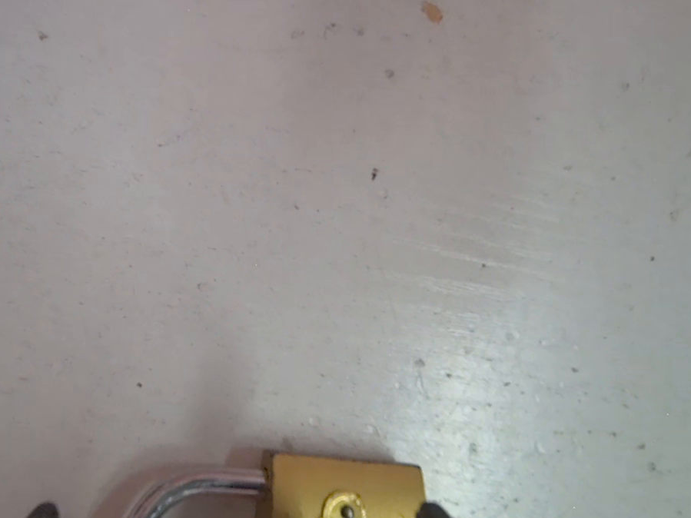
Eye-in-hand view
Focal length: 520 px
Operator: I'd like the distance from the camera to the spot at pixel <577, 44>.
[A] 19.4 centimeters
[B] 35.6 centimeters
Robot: [A] 19.4 centimeters
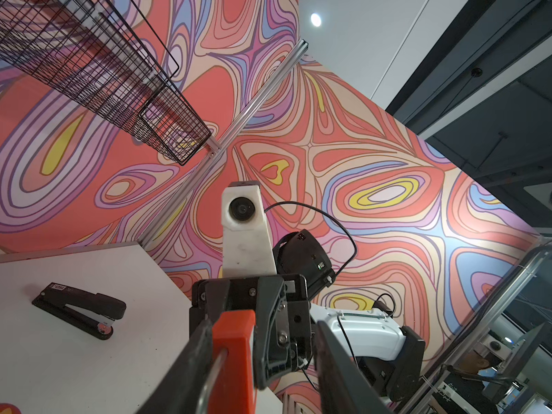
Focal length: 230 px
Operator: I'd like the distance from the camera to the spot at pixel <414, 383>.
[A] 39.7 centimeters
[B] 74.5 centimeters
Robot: [A] 39.7 centimeters
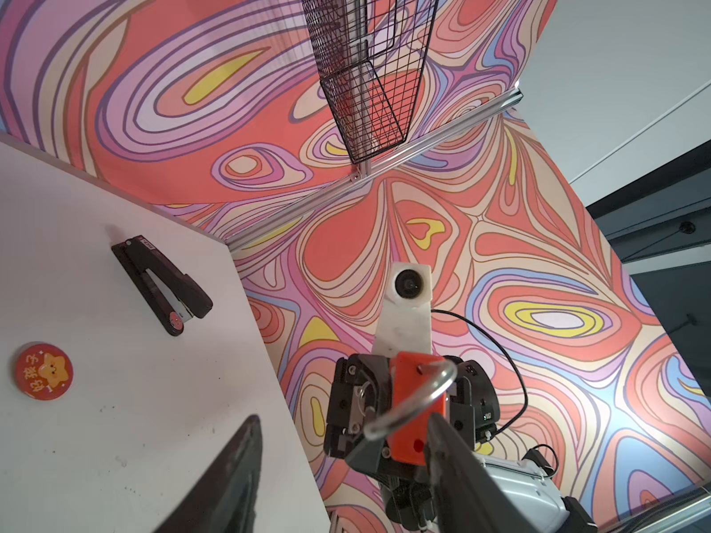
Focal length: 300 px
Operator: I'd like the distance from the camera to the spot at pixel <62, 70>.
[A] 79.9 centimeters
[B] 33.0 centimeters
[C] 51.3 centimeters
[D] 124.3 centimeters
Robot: [B] 33.0 centimeters
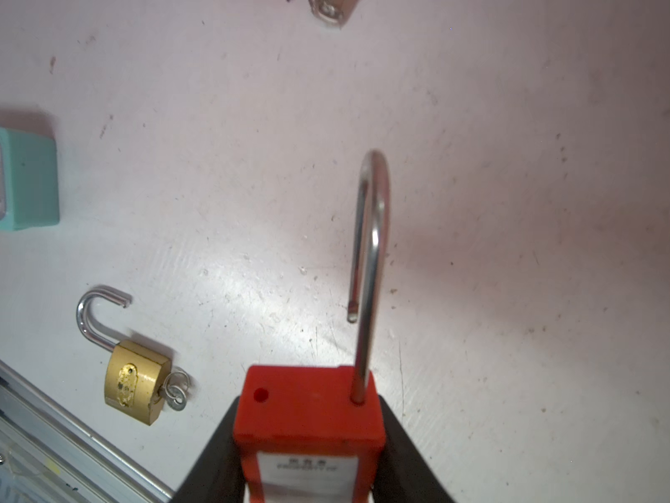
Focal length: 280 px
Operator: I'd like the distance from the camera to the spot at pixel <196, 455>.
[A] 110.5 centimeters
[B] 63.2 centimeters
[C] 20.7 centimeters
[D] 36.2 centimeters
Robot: [C] 20.7 centimeters
